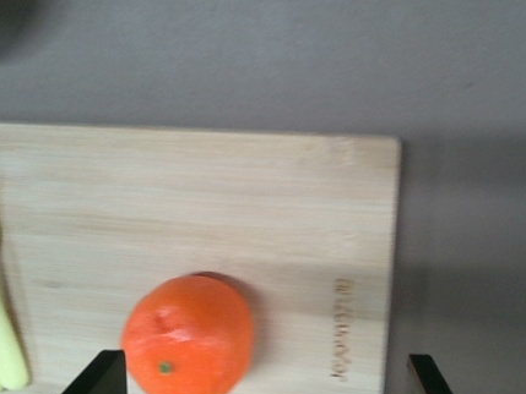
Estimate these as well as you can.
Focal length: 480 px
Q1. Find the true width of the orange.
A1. 74 mm

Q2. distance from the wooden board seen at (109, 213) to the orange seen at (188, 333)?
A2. 101 mm

